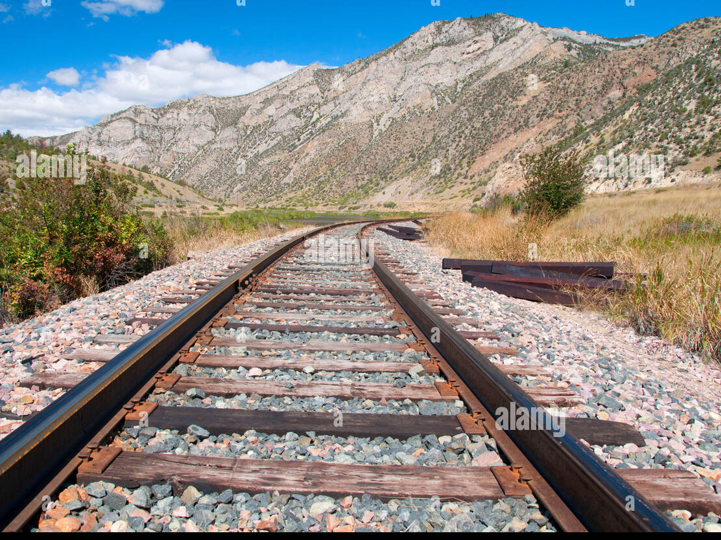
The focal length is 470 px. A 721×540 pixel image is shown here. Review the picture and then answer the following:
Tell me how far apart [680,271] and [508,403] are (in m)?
4.28

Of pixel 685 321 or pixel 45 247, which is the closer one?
pixel 685 321

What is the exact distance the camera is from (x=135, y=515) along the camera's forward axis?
1.74 metres

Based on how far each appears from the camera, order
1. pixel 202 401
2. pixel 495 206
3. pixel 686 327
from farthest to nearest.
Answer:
1. pixel 495 206
2. pixel 686 327
3. pixel 202 401

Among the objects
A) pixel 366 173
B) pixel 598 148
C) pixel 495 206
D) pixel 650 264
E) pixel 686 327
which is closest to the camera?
pixel 686 327

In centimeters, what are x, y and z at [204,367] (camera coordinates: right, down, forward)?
(-114, 71, 335)

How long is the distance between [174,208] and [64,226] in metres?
26.3

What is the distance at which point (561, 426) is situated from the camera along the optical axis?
2.36 m

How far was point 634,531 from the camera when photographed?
153cm

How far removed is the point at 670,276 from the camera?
18.1 ft

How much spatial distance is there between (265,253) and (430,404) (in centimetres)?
751

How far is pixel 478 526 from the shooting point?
181cm

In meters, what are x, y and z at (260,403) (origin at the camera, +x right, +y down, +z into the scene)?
(-0.61, 0.81, 2.78)

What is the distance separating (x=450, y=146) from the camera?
65677 millimetres

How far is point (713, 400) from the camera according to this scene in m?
3.53

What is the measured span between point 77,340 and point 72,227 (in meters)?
4.01

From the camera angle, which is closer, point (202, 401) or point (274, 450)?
point (274, 450)

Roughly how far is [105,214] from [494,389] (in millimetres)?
7528

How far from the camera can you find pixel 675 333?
485cm

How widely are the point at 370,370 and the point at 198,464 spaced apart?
1523 mm

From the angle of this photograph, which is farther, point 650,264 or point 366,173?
point 366,173

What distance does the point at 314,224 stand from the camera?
28.1 m

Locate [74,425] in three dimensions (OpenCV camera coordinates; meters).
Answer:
(-1.36, 0.74, 2.14)
